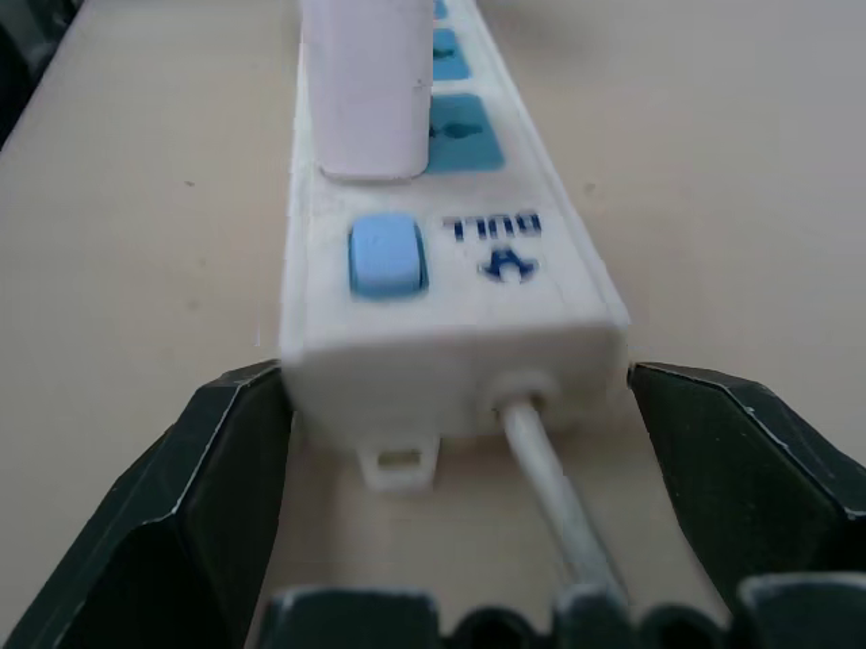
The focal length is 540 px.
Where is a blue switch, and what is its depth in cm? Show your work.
Position in the image: (384, 258)
Endpoints: (347, 259), (423, 254)
Size in pixels = sqrt((423 - 347)**2 + (259 - 254)**2) = 76 px
Actual size ~ 1.3 cm
Depth = focal length * actual size / size in pixels = 540 * 1.3 / 76 = 9.2 cm
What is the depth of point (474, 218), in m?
0.10
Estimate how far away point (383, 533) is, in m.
0.09
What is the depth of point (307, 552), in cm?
9.4
